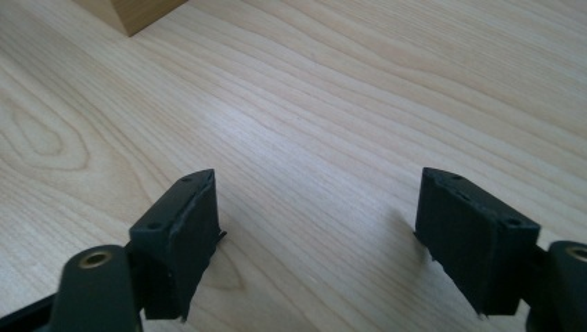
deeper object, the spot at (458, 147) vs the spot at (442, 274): the spot at (458, 147)
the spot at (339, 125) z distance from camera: 13 cm
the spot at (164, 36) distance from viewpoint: 15 cm
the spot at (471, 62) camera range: 15 cm
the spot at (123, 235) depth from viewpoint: 10 cm
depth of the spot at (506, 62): 15 cm
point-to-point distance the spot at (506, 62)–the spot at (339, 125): 10 cm
